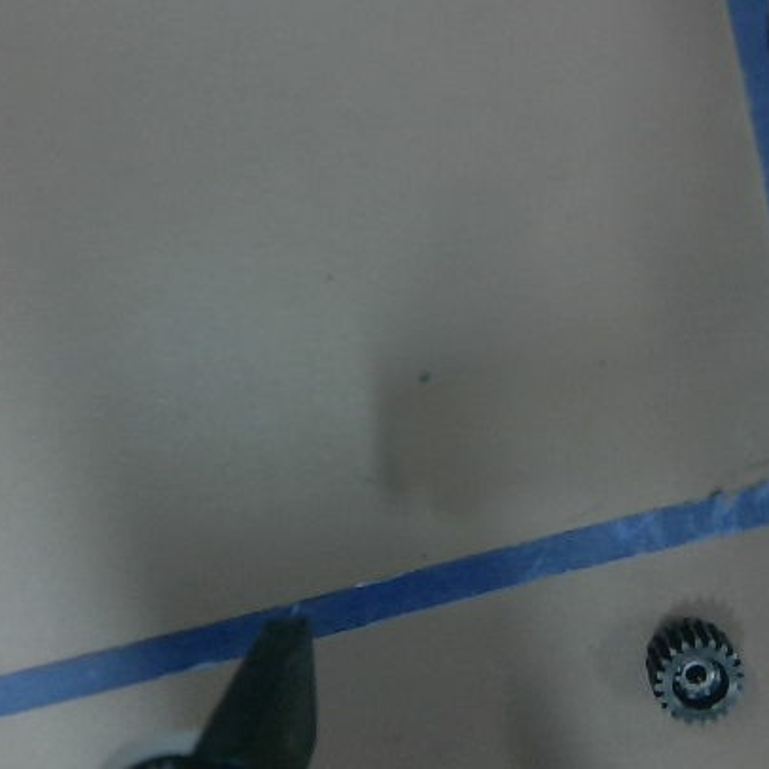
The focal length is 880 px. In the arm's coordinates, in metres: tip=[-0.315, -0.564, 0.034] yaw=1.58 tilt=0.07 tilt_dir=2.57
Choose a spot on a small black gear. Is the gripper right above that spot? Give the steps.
Small black gear: pixel (694, 665)
Where the gripper would land: (552, 544)
Error right in the picture ≈ 0.034 m
Error up in the picture ≈ -0.030 m
Picture right, in the arm's axes = (cos(yaw), sin(yaw)) = (cos(1.58), sin(1.58)) = (-0.009, 1.000)
Picture up, in the arm's axes = (-sin(yaw), cos(yaw)) = (-1.000, -0.009)
Move = error right × picture right + error up × picture up = 0.034 × (-0.009, 1.000) + (-0.030) × (-1.000, -0.009) = (0.030, 0.034) m
Target = tip + move = (-0.315, -0.564) + (0.030, 0.034) = (-0.285, -0.530) m
Length of the move = √(0.030² + 0.034²) = 0.045 m
Lined up (within 0.02 m)? 0.045 ≥ 0.02, so no
